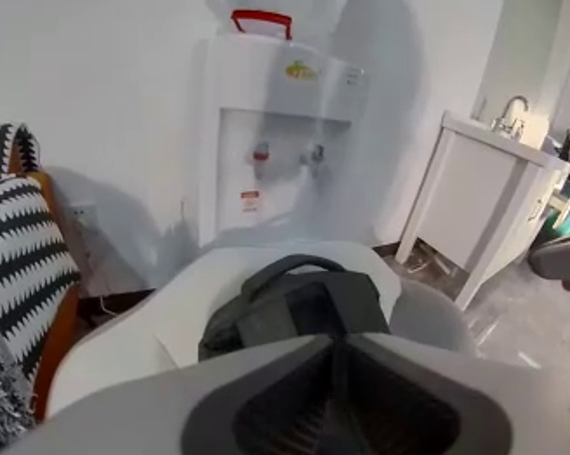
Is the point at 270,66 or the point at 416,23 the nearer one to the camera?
the point at 270,66

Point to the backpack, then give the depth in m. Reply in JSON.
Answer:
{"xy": [289, 304], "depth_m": 0.337}

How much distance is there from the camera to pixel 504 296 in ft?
3.730

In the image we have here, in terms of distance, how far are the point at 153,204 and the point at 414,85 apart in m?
0.958

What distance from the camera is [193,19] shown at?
1.576 feet

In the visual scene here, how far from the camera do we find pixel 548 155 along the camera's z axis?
61.0 cm

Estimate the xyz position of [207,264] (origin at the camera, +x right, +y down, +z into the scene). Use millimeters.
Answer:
(-120, 58, 406)

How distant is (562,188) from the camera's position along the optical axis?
3.476ft

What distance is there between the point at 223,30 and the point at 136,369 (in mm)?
542

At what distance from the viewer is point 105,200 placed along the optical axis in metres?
0.629

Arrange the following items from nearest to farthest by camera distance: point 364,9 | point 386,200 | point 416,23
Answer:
point 364,9, point 416,23, point 386,200

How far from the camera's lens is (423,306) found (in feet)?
1.641

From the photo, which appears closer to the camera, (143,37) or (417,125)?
(143,37)

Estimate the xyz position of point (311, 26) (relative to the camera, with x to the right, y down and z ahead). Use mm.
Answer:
(36, -341, 370)

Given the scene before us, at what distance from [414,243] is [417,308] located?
2.905ft

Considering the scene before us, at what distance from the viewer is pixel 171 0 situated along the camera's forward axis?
44.1 centimetres

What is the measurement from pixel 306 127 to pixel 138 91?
416 mm

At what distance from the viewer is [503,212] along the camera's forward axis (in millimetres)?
818
